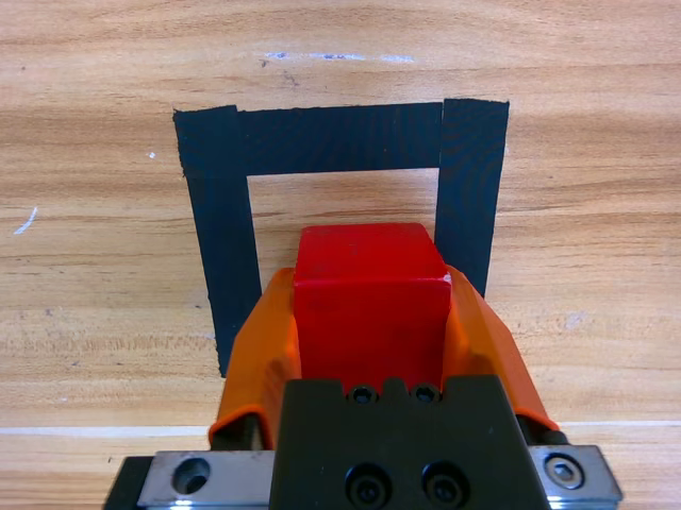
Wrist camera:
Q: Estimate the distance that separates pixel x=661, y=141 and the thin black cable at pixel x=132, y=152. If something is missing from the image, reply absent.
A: absent
